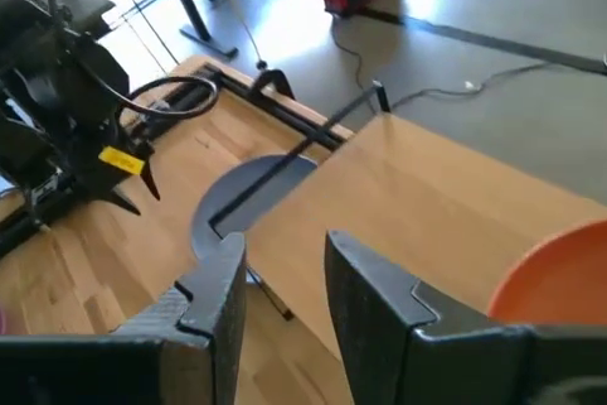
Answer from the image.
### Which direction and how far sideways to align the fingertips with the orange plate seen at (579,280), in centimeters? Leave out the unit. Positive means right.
+15.9

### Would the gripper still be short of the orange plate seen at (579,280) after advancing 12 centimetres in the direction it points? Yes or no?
no

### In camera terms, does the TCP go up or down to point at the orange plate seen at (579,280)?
down

